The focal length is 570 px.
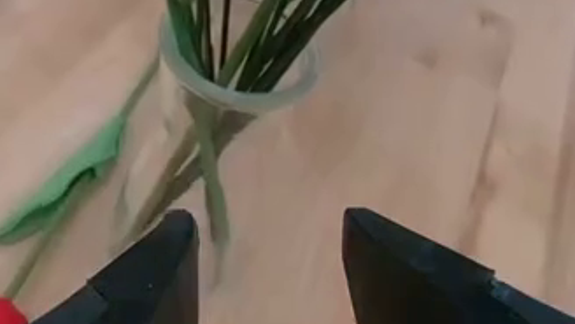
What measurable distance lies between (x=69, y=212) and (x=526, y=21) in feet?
1.293

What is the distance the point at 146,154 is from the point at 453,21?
0.901 feet

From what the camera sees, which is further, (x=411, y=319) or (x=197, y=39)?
(x=197, y=39)

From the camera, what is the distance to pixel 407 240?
90mm

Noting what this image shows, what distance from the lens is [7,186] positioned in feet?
0.848

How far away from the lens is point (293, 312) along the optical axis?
0.273m

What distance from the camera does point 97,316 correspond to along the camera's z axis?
0.208 feet

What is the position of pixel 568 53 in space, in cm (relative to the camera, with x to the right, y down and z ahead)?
(22.0, -8.6, 47.5)

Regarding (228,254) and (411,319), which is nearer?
(411,319)

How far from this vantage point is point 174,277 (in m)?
0.080

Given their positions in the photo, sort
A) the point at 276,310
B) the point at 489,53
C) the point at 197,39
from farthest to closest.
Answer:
the point at 489,53, the point at 276,310, the point at 197,39

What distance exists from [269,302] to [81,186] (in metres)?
0.106

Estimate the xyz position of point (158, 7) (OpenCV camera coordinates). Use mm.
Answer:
(-84, -100, 359)

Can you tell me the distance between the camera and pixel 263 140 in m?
0.325

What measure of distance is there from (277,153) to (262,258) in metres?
0.066

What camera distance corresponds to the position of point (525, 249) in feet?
1.122

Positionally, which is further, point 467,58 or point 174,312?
point 467,58

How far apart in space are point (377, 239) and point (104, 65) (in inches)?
10.45

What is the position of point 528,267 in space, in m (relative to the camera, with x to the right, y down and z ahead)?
(0.132, 0.058, 0.335)

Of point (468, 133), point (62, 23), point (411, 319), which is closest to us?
point (411, 319)

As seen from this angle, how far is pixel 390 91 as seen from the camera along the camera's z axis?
383 mm

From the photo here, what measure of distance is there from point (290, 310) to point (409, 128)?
15.2cm

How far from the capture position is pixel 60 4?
334mm
